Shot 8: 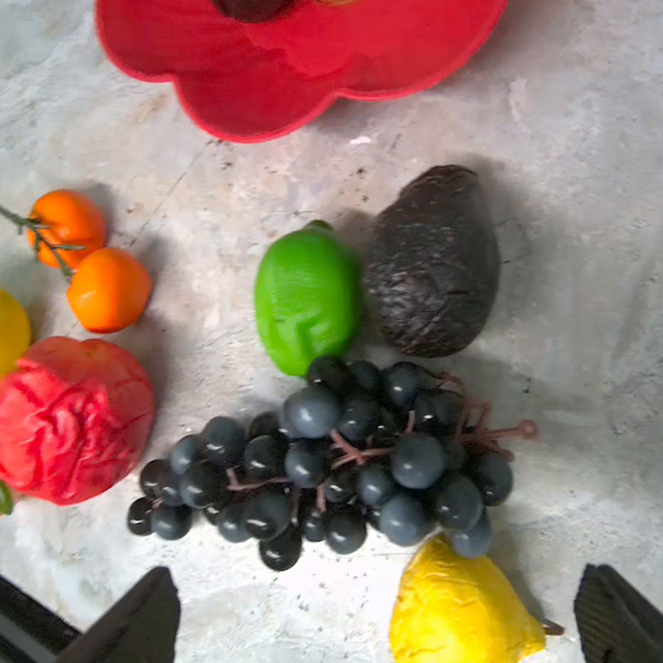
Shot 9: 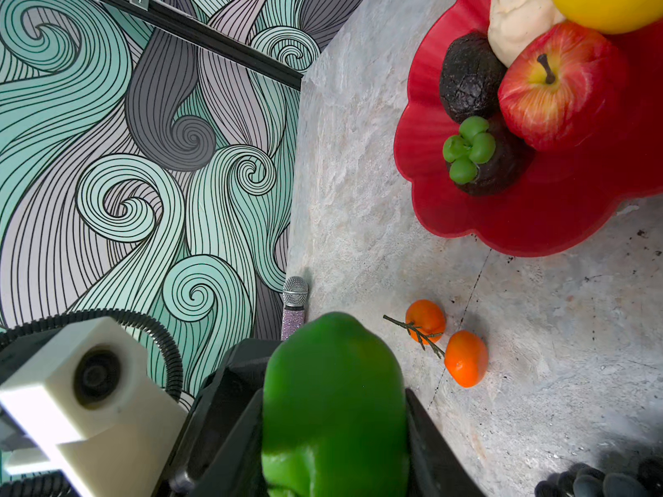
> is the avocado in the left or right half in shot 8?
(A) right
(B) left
(A) right
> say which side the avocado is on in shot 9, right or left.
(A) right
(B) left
(A) right
